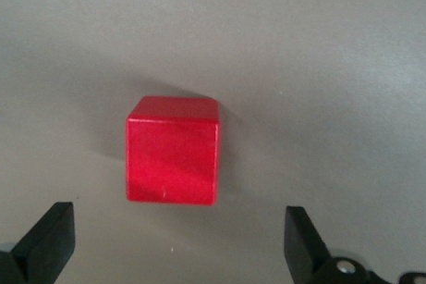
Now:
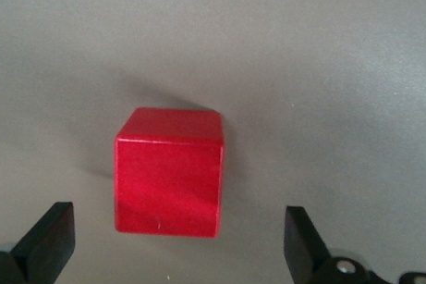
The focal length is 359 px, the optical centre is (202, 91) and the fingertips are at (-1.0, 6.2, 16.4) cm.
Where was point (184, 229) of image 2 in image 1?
[185, 197]
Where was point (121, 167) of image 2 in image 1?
[131, 143]
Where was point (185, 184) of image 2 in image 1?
[186, 157]
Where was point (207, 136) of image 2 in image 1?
[205, 117]
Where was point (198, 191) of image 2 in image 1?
[197, 163]
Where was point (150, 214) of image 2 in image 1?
[156, 183]
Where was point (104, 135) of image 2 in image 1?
[115, 120]
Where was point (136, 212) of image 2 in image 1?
[144, 182]
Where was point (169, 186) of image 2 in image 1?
[172, 159]
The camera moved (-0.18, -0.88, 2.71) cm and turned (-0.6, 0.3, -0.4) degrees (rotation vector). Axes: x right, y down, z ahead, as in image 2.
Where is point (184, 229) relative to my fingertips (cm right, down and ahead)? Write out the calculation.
In image 1: (185, 197)
Lens distortion: small
With the camera's turn undone = (185, 197) rotated by (0.6, -0.3, 0.4) degrees = (182, 193)
Disparity in y = 193 - 229 = -36 px
Pixels from centre = 193 - 91 = 102 px
Depth = (focal length * move down - pixels from centre * move ahead) / disparity = (359 * (-0.88) - 102 * 2.71) / (-36) = (-315.92 - 276.42) / (-36) = -592.34 / (-36) = 16.5 cm
Right of the camera = (x - centre x) * depth / focal length = (184 - 202) * 16.5 / 359 = -0.8 cm
Down from the camera = (y - centre y) * depth / focal length = (229 - 91) * 16.5 / 359 = 6.3 cm
Offset = (right, down, depth) - fingertips = (-0.8, 6.3, 16.5) - (-1.0, 6.2, 16.4) = (0.2, 0.1, 0.1) cm
Between the fingers? yes
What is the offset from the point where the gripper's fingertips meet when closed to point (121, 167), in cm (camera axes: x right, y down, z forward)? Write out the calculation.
In image 1: (131, 143)
Lens distortion: small
With the camera's turn undone = (131, 143) rotated by (0.6, -0.3, 0.4) degrees = (129, 139)
Disparity in y = 139 - 167 = -28 px
Pixels from centre = 139 - 91 = 48 px
Depth = (focal length * move down - pixels from centre * move ahead) / disparity = (359 * (-0.88) - 48 * 2.71) / (-28) = (-315.92 - 130.08) / (-28) = -446 / (-28) = 15.9 cm
Right of the camera = (x - centre x) * depth / focal length = (121 - 202) * 15.9 / 359 = -3.6 cm
Down from the camera = (y - centre y) * depth / focal length = (167 - 91) * 15.9 / 359 = 3.4 cm
Offset = (right, down, depth) - fingertips = (-3.6, 3.4, 15.9) - (-1.0, 6.2, 16.4) = (-2.6, -2.8, -0.5) cm
Between the fingers? no
